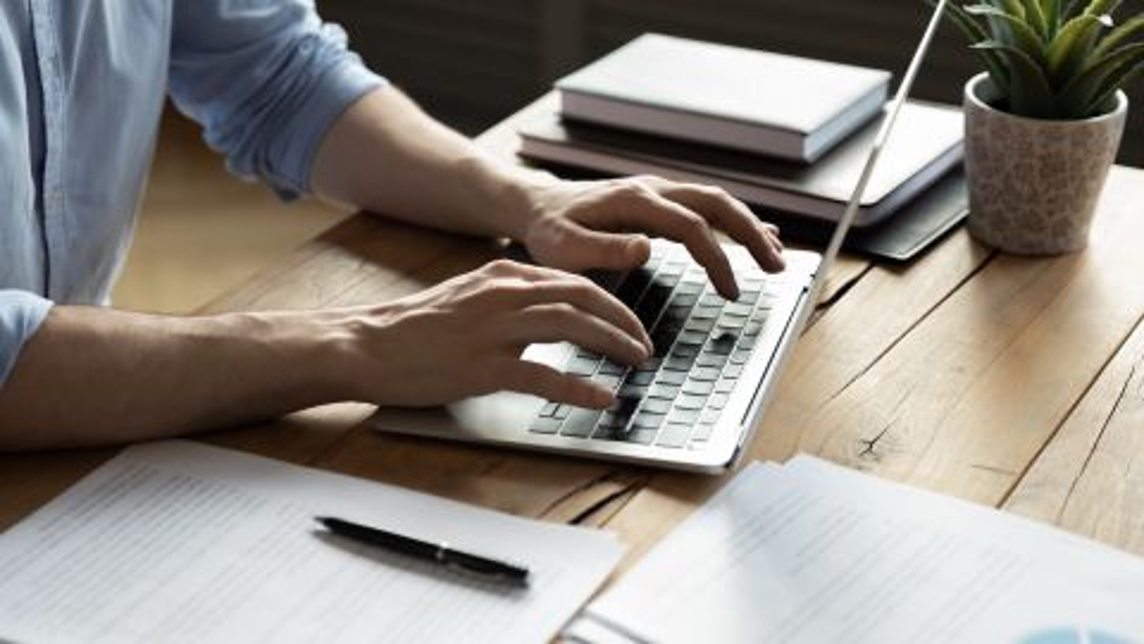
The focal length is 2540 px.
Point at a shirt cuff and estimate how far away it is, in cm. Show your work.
Location: (320, 115)
Endpoints: (280, 194), (351, 53)
Span in pixels = √((351 - 280)² + (194 - 53)²) = 158 px
Real span ≈ 12.3 cm
Depth = focal length × real span / span in pixels = 2540 × 12.3 / 158 = 197.7 cm
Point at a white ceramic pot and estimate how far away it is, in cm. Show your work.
Location: (1035, 175)
Endpoints: (966, 118), (1090, 220)
Span in pixels = √((1090 - 966)² + (220 - 118)²) = 161 px
Real span ≈ 11.4 cm
Depth = focal length × real span / span in pixels = 2540 × 11.4 / 161 = 179.9 cm
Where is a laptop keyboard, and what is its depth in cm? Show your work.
Location: (675, 363)
Endpoints: (594, 440), (756, 268)
Span in pixels = √((756 - 594)² + (440 - 268)²) = 236 px
Real span ≈ 15.3 cm
Depth = focal length × real span / span in pixels = 2540 × 15.3 / 236 = 164.7 cm
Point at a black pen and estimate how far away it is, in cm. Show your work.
Location: (430, 552)
Endpoints: (315, 518), (527, 578)
Span in pixels = √((527 - 315)² + (578 - 518)²) = 220 px
Real span ≈ 12.6 cm
Depth = focal length × real span / span in pixels = 2540 × 12.6 / 220 = 145.5 cm
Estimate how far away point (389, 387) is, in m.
1.597
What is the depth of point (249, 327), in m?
1.613
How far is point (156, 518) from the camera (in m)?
1.504
